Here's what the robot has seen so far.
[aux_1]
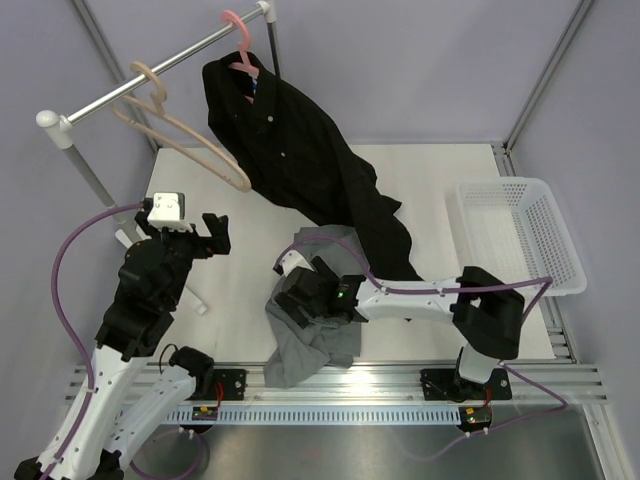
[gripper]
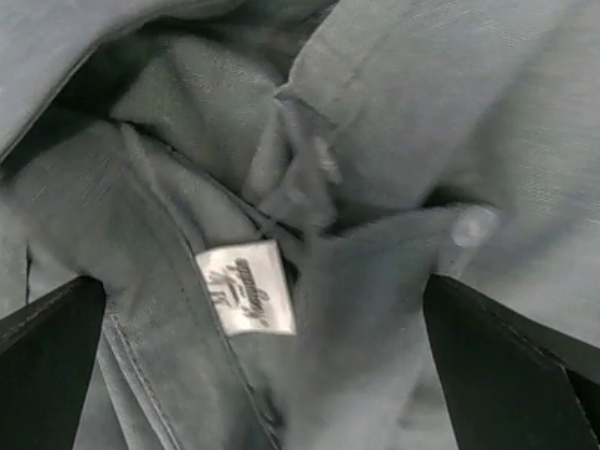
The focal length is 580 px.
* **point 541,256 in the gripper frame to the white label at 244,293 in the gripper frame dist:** 2.9 in
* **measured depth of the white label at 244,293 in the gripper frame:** 5.8 in
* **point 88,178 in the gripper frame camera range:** 5.7 in
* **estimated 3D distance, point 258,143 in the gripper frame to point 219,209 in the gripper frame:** 0.8 in
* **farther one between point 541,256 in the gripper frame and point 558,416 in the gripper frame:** point 541,256 in the gripper frame
